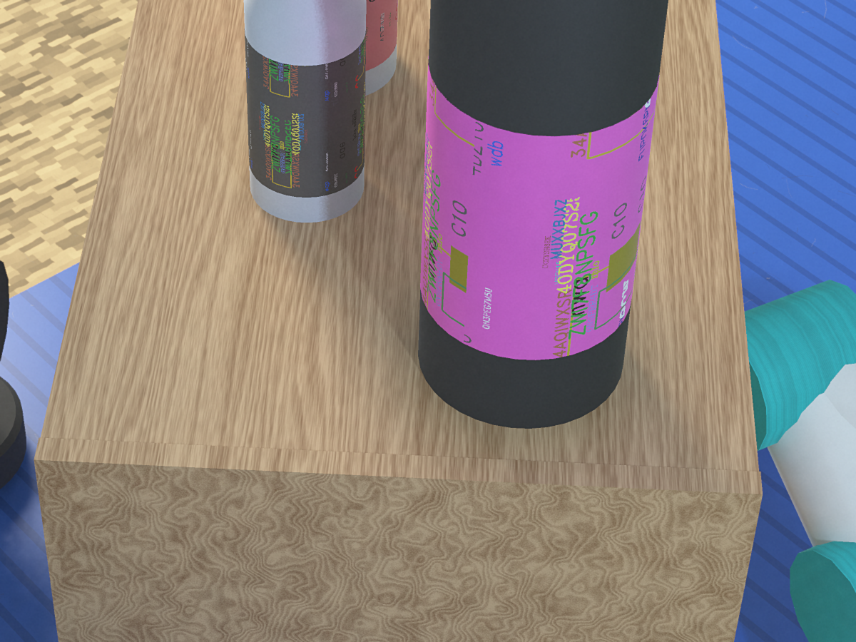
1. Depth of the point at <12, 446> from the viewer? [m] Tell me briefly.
Somewhere near 1.45 meters.
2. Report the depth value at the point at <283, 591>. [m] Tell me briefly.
It's about 0.96 meters away.
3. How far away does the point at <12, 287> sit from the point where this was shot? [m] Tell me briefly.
Maybe 2.73 meters.
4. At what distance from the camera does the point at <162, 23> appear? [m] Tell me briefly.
Depth: 1.13 meters.
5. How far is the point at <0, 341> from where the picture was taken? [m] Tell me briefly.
The camera is 1.42 meters from the point at <0, 341>.
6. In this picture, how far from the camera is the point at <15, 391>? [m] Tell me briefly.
About 1.48 meters.
